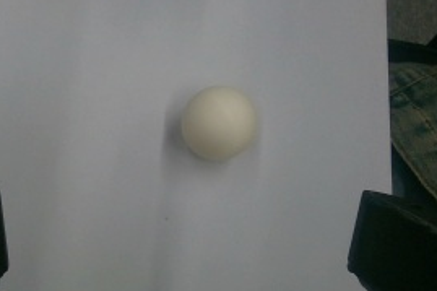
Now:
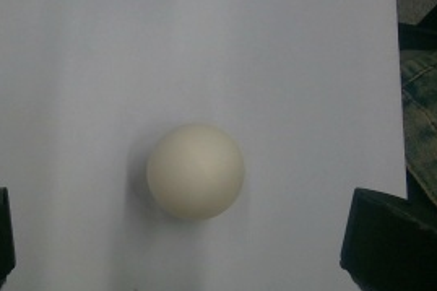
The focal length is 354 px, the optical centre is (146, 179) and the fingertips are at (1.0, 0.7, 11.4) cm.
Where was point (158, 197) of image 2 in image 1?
[188, 139]
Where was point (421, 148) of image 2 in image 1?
[415, 141]
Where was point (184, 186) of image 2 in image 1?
[211, 127]
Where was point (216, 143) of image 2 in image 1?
[237, 99]
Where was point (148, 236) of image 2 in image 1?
[179, 175]
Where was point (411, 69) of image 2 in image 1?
[410, 75]
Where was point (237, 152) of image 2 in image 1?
[254, 109]
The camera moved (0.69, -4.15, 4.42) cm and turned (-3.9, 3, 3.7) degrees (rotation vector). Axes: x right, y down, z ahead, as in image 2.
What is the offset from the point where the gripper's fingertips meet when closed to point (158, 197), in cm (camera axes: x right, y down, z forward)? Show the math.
Match in image 1: (188, 139)
Lens distortion: small
With the camera's turn undone = (188, 139) rotated by (3.9, -3, -3.7) degrees = (166, 113)
Parallax in y = 113 - 197 = -84 px
Pixels from centre = 113 - 179 = -66 px
Depth = (focal length × move down - pixels from centre × move ahead) / parallax = (354 × (-4.15) - (-66) × 4.42) / (-84) = (-1469.1 - (-291.72)) / (-84) = -1177.38 / (-84) = 14.0 cm
Right of the camera = (x - centre x) × depth / focal length = (158 - 146) × 14.0 / 354 = 0.5 cm
Down from the camera = (y - centre y) × depth / focal length = (197 - 179) × 14.0 / 354 = 0.7 cm
From the fingertips = (right, down, depth) - fingertips = (0.5, 0.7, 14.0) - (1.0, 0.7, 11.4) = (-0.5, 0.0, 2.6) cm
Between the fingers? no
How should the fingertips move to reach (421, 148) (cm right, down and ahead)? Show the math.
Match in image 1: (415, 141)
Lens distortion: small
With the camera's turn undone = (415, 141) rotated by (3.9, -3, -3.7) degrees = (386, 102)
Parallax in y = 102 - 148 = -46 px
Pixels from centre = 102 - 179 = -77 px
Depth = (focal length × move down - pixels from centre × move ahead) / parallax = (354 × (-4.15) - (-77) × 4.42) / (-46) = (-1469.1 - (-340.34)) / (-46) = -1128.76 / (-46) = 24.5 cm
Right of the camera ≈ 19.3 cm
Down from the camera ≈ -2.1 cm
From the fingertips = (right, down, depth) - fingertips = (19.3, -2.1, 24.5) - (1.0, 0.7, 11.4) = (18.3, -2.8, 13.1) cm
Between the fingers? no
